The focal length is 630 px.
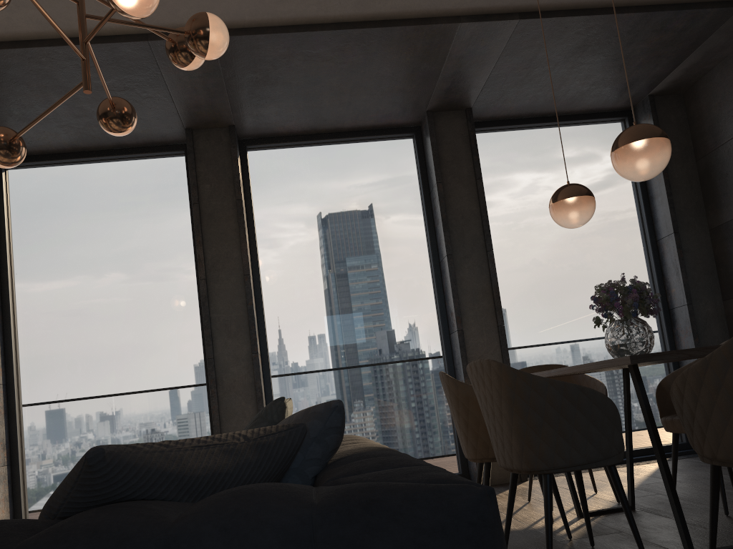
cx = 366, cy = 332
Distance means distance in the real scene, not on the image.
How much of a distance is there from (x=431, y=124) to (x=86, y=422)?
11.7 feet

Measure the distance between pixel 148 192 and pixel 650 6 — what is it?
3.87 meters

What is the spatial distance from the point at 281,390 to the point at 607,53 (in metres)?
3.48

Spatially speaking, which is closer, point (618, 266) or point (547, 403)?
point (547, 403)

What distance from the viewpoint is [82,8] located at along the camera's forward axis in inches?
98.6

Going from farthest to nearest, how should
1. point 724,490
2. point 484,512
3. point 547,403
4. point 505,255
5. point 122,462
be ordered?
point 505,255
point 724,490
point 547,403
point 122,462
point 484,512

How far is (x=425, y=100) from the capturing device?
16.2 feet

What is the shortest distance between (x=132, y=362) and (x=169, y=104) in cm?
196

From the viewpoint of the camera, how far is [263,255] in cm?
513

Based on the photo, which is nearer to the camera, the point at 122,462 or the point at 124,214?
the point at 122,462

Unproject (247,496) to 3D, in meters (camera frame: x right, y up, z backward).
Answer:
(-0.18, -0.25, -0.95)

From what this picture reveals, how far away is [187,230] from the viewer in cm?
510

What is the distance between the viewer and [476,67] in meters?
4.52

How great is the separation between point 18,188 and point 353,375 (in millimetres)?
3051

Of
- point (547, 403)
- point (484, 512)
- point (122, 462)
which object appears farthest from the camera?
point (547, 403)

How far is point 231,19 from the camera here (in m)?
3.73

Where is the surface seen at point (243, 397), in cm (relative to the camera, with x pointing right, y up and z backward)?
(-91, -49, -471)

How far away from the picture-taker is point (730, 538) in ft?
8.38

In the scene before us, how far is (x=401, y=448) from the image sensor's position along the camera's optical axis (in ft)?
16.5

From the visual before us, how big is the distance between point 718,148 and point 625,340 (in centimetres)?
311

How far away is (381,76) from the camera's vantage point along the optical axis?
448cm

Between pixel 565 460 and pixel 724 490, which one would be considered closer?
pixel 565 460

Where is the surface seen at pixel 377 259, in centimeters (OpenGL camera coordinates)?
(9, 61, -522)
